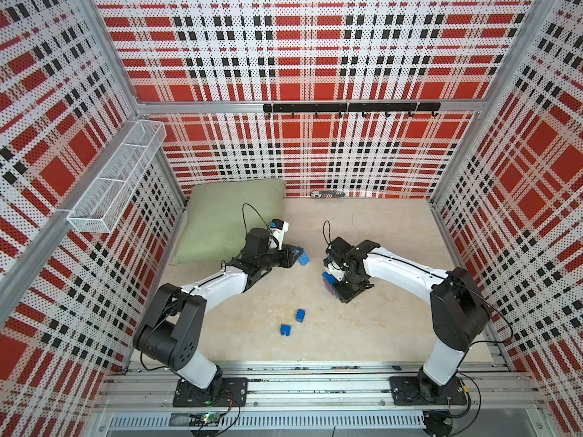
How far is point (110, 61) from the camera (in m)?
0.79
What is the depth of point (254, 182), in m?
1.21
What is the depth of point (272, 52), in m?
0.81
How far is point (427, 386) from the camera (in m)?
0.65
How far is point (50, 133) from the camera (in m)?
0.62
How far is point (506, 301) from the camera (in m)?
0.86
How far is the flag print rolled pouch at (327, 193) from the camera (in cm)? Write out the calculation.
Actual size ≈ 15.7 cm
Edges: (310, 193), (344, 193)
Size in the image = 344 - 310 = 34 px
Focal length ≈ 270 px
Distance = focal length * actual size / size in the image = 270 * 15.7 / 34 = 124.7 cm
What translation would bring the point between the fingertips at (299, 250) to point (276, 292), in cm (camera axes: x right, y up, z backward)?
-8.3, -15.3, -5.7
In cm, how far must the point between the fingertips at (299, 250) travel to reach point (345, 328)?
29.4
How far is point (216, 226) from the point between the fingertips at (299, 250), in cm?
32.4
